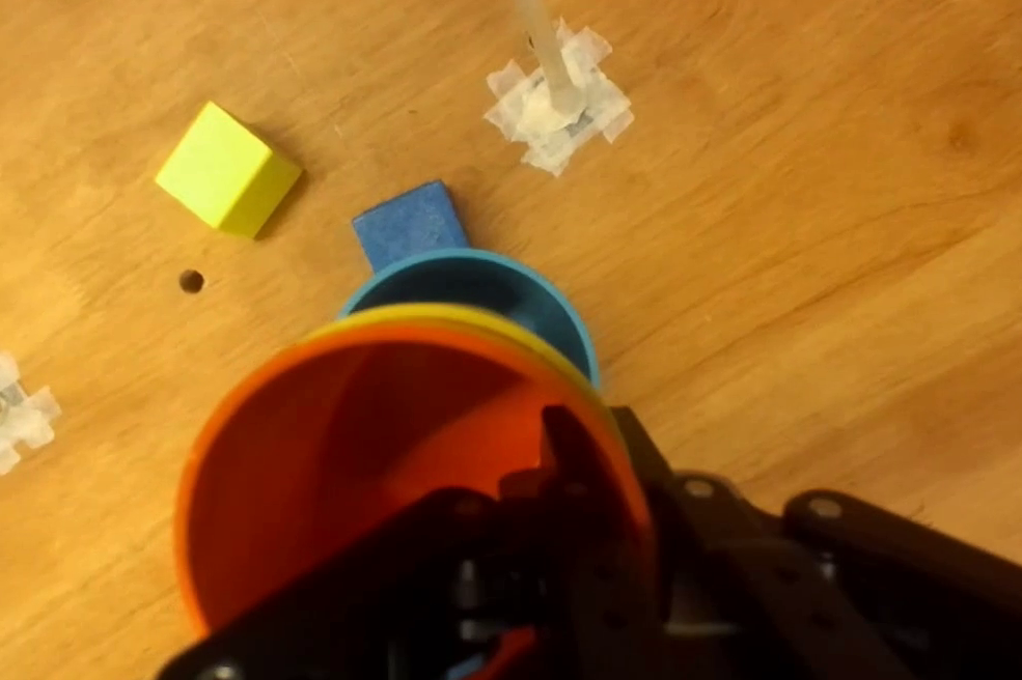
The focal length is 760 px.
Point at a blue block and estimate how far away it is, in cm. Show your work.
Location: (407, 226)
Edges: (363, 249), (454, 212)
Apparent span = √((454 − 363)² + (249 − 212)²) = 98 px
True span ≈ 3.4 cm
Depth = focal length × true span ÷ apparent span = 760 × 3.4 ÷ 98 = 26.4 cm
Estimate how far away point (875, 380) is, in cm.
28.2
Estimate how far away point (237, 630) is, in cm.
9.2
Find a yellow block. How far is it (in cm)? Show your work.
Location: (226, 174)
Edges: (180, 141), (274, 210)
Apparent span = √((274 − 180)² + (210 − 141)²) = 117 px
True span ≈ 3.9 cm
Depth = focal length × true span ÷ apparent span = 760 × 3.9 ÷ 117 = 25.3 cm
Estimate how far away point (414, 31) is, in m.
0.28
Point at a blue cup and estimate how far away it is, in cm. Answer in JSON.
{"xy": [475, 278], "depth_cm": 21.9}
